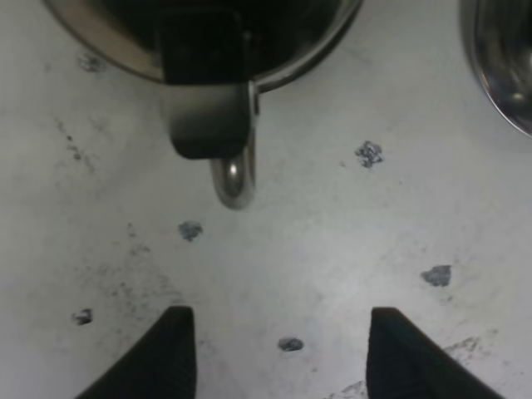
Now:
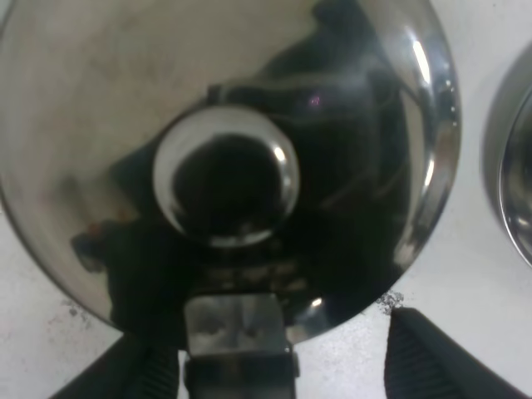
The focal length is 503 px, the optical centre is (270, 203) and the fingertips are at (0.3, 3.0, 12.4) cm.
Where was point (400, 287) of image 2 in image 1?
[377, 136]
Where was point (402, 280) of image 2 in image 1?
[377, 121]
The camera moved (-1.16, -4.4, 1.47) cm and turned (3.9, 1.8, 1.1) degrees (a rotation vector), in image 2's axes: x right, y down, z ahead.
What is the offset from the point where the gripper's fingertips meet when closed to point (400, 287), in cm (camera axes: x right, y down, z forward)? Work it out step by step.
Same point in image 1: (377, 136)
Lens distortion: small
With the camera's turn undone = (377, 136) rotated by (-3.9, -1.8, -1.1) degrees = (359, 169)
Shift in y = 169 - 287 = -118 px
Pixels from centre = 169 - 203 = -34 px
Depth = (focal length * move down - pixels from centre * move ahead) / shift = (503 * (-4.4) - (-34) * 1.47) / (-118) = (-2213.2 - (-49.98)) / (-118) = -2163.22 / (-118) = 18.3 cm
Right of the camera = (x - centre x) * depth / focal length = (400 - 270) * 18.3 / 503 = 4.7 cm
Down from the camera = (y - centre y) * depth / focal length = (287 - 203) * 18.3 / 503 = 3.1 cm
Offset = (right, down, depth) - fingertips = (4.7, 3.1, 18.3) - (0.3, 3.0, 12.4) = (4.4, 0.1, 5.9) cm
Would closing now pinch that exact spot? no
